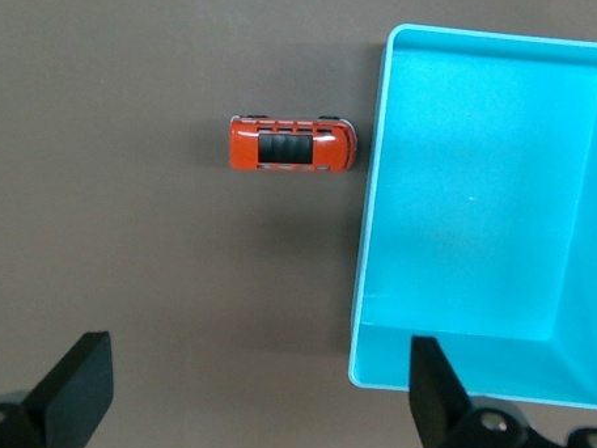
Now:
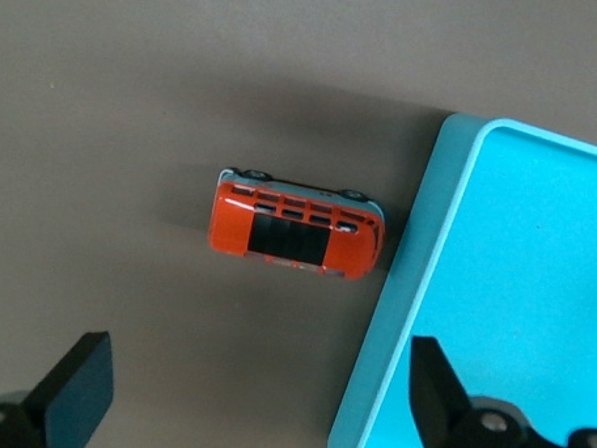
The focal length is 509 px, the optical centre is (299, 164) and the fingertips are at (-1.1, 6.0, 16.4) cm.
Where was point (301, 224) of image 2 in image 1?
[292, 136]
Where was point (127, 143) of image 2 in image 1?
[162, 111]
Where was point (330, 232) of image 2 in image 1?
[313, 138]
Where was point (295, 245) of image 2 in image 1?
[291, 153]
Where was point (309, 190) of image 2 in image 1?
[295, 118]
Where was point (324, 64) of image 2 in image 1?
[289, 28]
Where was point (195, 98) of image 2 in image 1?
[204, 70]
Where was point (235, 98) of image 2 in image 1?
[231, 65]
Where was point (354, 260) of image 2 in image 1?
[335, 156]
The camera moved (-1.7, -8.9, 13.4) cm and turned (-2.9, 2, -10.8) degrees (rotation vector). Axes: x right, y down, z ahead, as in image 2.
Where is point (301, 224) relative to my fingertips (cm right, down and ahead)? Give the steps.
In image 1: (292, 136)
Lens distortion: small
With the camera's turn undone = (292, 136) rotated by (2.9, -2, 10.8) degrees = (282, 108)
Disparity in y = 108 − 224 = -116 px
Pixels from centre = 108 − 164 = -56 px
Depth = (focal length × move down − pixels from centre × move ahead) / disparity = (509 × (-8.9) − (-56) × 13.4) / (-116) = (-4530.1 − (-750.4)) / (-116) = -3779.7 / (-116) = 32.6 cm
Right of the camera = (x − centre x) × depth / focal length = (301 − 299) × 32.6 / 509 = 0.1 cm
Down from the camera = (y − centre y) × depth / focal length = (224 − 164) × 32.6 / 509 = 3.8 cm
From the fingertips = (right, down, depth) − fingertips = (0.1, 3.8, 32.6) − (-1.1, 6.0, 16.4) = (1.2, -2.2, 16.2) cm
Would the fingertips close on that exact spot? no
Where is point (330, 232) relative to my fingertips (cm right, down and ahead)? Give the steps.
In image 1: (313, 138)
Lens distortion: small
With the camera's turn undone = (313, 138) rotated by (2.9, -2, 10.8) degrees = (302, 114)
Disparity in y = 114 − 232 = -118 px
Pixels from centre = 114 − 164 = -50 px
Depth = (focal length × move down − pixels from centre × move ahead) / disparity = (509 × (-8.9) − (-50) × 13.4) / (-118) = (-4530.1 − (-670)) / (-118) = -3860.1 / (-118) = 32.7 cm
Right of the camera = (x − centre x) × depth / focal length = (330 − 299) × 32.7 / 509 = 2.0 cm
Down from the camera = (y − centre y) × depth / focal length = (232 − 164) × 32.7 / 509 = 4.4 cm
From the fingertips = (right, down, depth) − fingertips = (2.0, 4.4, 32.7) − (-1.1, 6.0, 16.4) = (3.1, -1.6, 16.3) cm
Would the fingertips close on that exact spot? no
